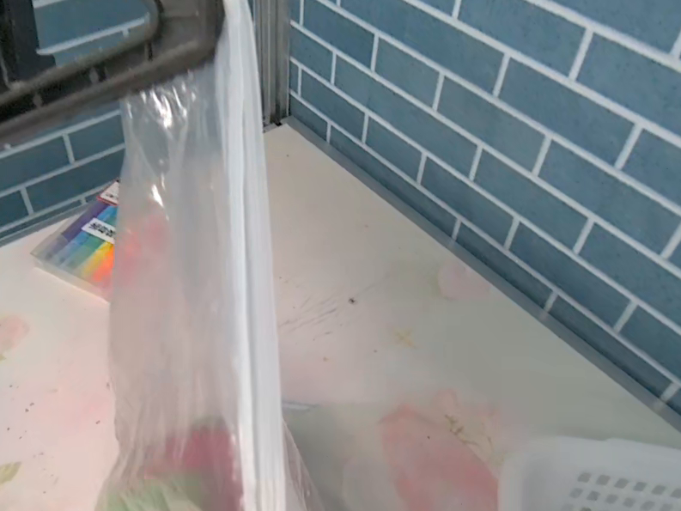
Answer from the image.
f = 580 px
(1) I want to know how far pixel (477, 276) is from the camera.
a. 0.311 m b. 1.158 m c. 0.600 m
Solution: c. 0.600 m
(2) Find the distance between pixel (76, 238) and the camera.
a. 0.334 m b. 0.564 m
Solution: b. 0.564 m
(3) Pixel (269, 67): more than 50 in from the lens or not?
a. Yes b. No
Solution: b. No
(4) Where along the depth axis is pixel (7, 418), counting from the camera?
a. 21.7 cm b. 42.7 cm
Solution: b. 42.7 cm
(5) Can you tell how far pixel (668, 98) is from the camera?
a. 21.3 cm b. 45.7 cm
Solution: b. 45.7 cm
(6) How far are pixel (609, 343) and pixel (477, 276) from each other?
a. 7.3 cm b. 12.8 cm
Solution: b. 12.8 cm
